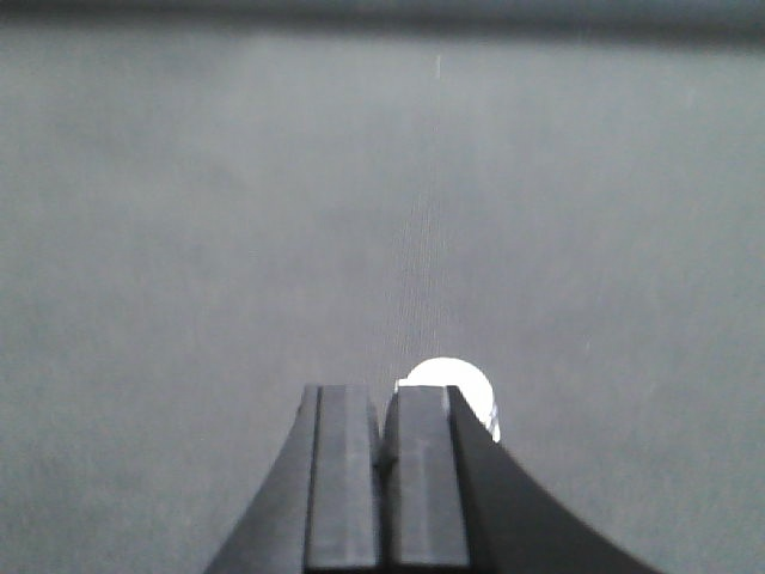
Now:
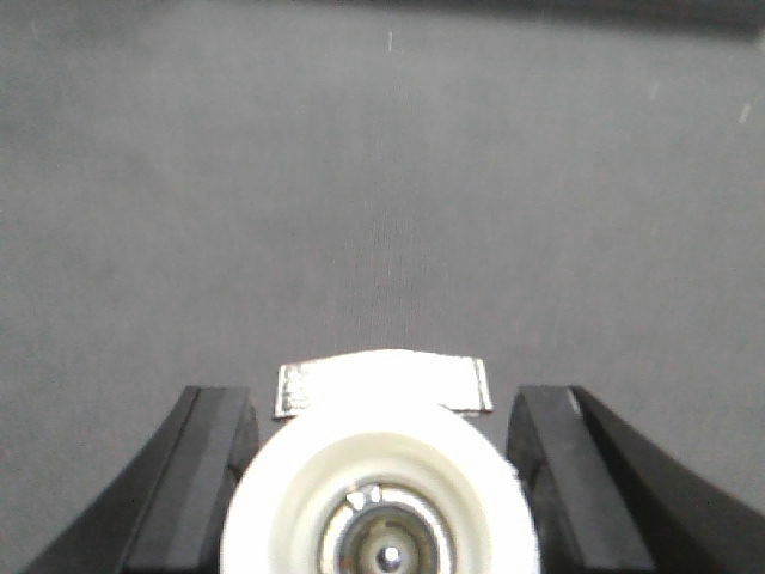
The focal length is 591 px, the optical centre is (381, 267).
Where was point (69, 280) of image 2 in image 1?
[168, 259]
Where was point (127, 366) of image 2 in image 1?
[218, 324]
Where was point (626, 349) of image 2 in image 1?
[665, 316]
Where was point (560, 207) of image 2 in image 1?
[600, 198]
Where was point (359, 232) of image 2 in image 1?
[414, 220]
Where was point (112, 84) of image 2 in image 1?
[195, 105]
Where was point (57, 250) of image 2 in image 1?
[156, 236]
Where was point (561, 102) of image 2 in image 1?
[600, 109]
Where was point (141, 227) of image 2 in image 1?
[225, 218]
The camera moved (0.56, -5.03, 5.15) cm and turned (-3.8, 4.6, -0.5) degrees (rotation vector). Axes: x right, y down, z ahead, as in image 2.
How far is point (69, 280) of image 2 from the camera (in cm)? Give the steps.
Same point in image 1: (168, 259)
Lens distortion: small
With the camera's turn undone = (168, 259) rotated by (3.8, -4.6, 0.5) degrees = (112, 217)
Disparity in y = 217 - 280 = -63 px
Pixels from centre = 217 - 267 = -50 px
Depth = (focal length × move down - pixels from centre × move ahead) / disparity = (591 × (-5.03) - (-50) × 5.15) / (-63) = (-2972.73 - (-257.5)) / (-63) = -2715.23 / (-63) = 43.1 cm
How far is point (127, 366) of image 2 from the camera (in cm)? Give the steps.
Same point in image 1: (218, 324)
Lens distortion: small
With the camera's turn undone = (218, 324) rotated by (3.8, -4.6, 0.5) degrees = (166, 284)
Disparity in y = 284 - 366 = -82 px
Pixels from centre = 284 - 267 = 17 px
Depth = (focal length × move down - pixels from centre × move ahead) / disparity = (591 × (-5.03) - 17 × 5.15) / (-82) = (-2972.73 - 87.55) / (-82) = -3060.28 / (-82) = 37.3 cm
